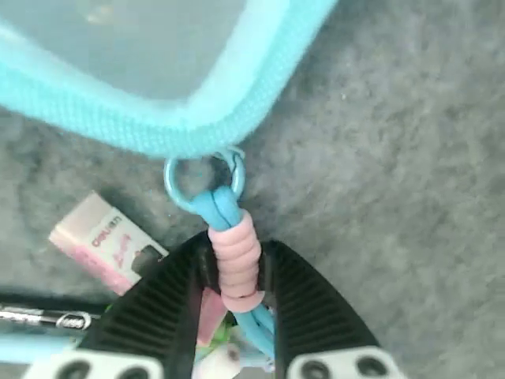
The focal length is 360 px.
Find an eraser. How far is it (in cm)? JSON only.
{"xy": [106, 242], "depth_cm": 12.4}
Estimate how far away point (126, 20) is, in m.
0.110
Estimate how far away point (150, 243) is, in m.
0.131
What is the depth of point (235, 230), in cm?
11.2
